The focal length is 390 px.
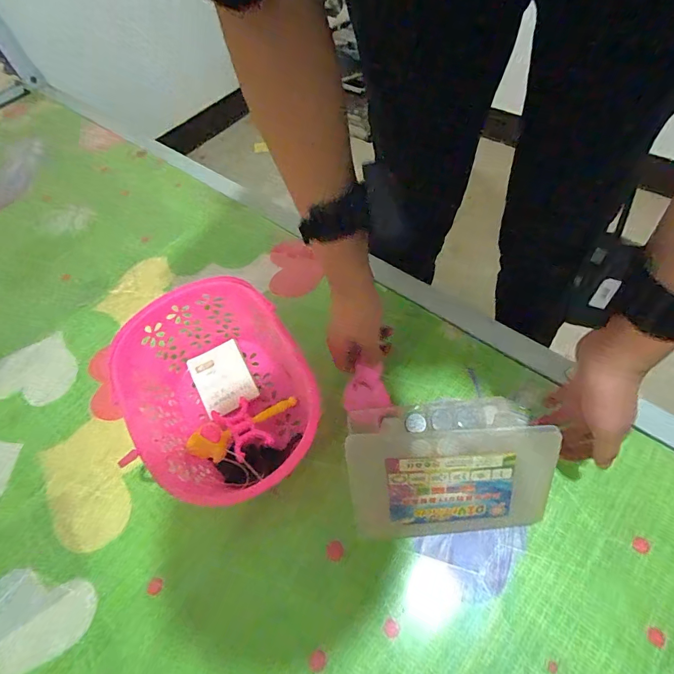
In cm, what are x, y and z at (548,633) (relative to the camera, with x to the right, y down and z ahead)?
(20.6, 28.9, 38.4)

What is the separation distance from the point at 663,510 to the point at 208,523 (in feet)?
1.681

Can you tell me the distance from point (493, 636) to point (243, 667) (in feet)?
0.811

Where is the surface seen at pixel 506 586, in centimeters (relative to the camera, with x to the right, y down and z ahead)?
(17.6, 25.9, 40.9)

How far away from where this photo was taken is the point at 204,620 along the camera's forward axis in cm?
41.0

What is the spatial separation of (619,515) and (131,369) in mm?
575

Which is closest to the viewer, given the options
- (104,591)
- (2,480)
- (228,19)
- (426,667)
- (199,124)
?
(228,19)

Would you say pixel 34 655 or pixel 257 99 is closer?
pixel 257 99

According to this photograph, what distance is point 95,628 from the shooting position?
407 millimetres

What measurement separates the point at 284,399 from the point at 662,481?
45.2cm

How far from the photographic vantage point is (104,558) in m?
0.445

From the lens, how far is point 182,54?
143.8 centimetres

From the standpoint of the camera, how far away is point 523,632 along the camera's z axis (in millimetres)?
386

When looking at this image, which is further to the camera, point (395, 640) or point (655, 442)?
point (655, 442)

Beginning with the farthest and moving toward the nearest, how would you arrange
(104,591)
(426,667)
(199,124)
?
1. (199,124)
2. (104,591)
3. (426,667)

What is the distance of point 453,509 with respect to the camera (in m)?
0.404

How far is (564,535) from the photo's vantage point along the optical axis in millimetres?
429

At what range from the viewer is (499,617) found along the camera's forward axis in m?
0.394

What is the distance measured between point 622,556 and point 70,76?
1658 mm

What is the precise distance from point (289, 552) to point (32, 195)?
3.294 ft

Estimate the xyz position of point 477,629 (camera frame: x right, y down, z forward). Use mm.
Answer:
(139, 289, 389)

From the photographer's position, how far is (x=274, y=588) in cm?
42.7

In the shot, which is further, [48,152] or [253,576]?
[48,152]
